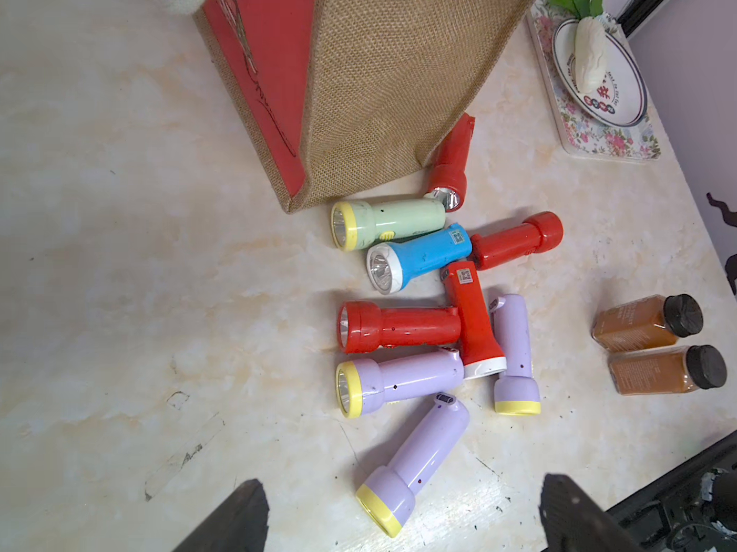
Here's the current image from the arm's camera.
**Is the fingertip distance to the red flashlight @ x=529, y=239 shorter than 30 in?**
yes

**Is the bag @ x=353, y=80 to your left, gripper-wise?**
yes

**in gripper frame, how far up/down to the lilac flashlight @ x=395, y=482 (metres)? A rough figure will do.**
0.17 m down

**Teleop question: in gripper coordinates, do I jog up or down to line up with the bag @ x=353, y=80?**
up

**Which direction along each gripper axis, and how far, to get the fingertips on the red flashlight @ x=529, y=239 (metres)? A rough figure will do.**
0.15 m right, 0.04 m down, 0.34 m forward

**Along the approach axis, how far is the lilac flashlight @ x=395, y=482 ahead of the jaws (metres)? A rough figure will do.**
approx. 0.13 m

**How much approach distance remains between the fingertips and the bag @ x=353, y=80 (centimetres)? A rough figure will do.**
approx. 22 cm

